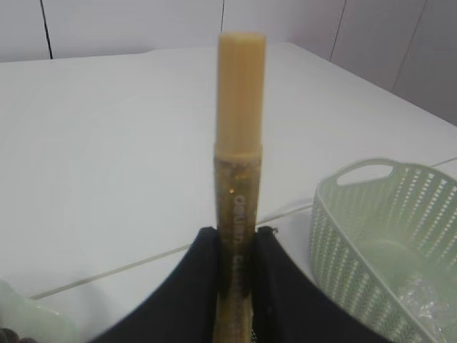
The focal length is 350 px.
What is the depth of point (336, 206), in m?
0.34
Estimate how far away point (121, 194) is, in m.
0.41
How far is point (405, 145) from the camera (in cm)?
57.7
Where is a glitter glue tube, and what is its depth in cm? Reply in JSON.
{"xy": [241, 50], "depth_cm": 8.6}
